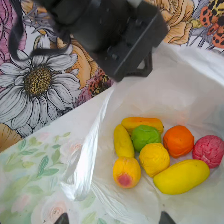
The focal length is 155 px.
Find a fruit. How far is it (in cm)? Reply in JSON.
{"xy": [154, 158], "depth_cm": 34.0}
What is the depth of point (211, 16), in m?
0.49
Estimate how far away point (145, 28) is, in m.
0.13
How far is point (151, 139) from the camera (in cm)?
38.5
